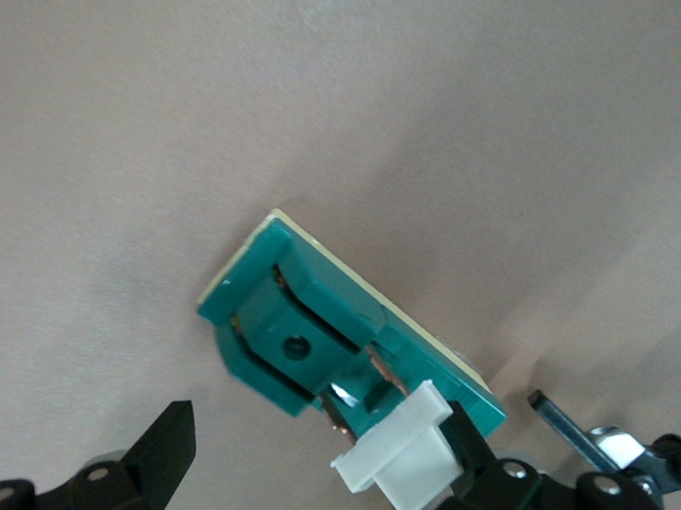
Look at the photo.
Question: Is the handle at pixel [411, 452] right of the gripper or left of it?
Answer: right

